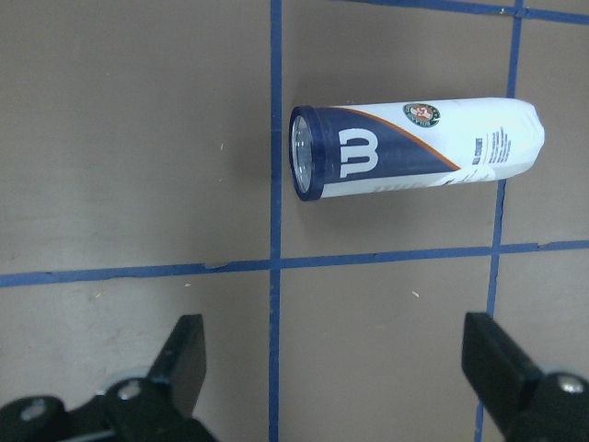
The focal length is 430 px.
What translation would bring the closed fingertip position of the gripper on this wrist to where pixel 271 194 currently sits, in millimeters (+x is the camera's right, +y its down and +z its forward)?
(-40, -61, 232)

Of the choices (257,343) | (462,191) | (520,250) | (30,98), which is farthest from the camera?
(520,250)

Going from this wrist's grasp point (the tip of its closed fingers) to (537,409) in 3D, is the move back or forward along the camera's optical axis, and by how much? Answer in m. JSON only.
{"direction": "back", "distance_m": 0.068}

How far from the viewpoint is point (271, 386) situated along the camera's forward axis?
422mm

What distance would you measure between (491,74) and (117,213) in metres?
0.376

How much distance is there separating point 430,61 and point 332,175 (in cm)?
18.4

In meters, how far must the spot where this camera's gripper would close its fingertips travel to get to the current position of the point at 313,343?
0.280

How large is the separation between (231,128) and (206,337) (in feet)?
0.628

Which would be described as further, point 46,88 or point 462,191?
point 462,191

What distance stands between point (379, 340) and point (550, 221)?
231 mm

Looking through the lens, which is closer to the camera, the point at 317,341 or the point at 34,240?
the point at 34,240

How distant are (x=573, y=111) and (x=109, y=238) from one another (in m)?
0.480

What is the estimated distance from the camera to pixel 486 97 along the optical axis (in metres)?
0.428

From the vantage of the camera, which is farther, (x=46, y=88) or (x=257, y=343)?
(x=257, y=343)

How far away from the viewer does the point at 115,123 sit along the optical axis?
1.148 ft

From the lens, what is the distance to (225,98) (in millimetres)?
368

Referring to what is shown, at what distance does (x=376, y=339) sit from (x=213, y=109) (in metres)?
0.276

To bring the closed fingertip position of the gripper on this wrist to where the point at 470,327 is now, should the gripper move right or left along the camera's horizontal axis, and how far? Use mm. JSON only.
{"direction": "right", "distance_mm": 43}

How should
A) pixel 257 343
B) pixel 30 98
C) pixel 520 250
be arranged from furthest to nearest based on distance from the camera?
pixel 520 250 > pixel 257 343 > pixel 30 98

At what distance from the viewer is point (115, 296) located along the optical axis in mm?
372

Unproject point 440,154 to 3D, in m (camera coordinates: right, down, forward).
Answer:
(0.104, -0.049, 0.323)

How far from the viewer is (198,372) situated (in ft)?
0.445

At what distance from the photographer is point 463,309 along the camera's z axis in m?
0.463

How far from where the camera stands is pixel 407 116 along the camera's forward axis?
0.321 metres

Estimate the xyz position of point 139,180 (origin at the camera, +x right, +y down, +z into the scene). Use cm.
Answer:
(-13.7, -3.2, 36.1)

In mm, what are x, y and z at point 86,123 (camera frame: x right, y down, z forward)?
(-173, -77, 345)

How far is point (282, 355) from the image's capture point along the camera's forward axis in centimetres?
42.0
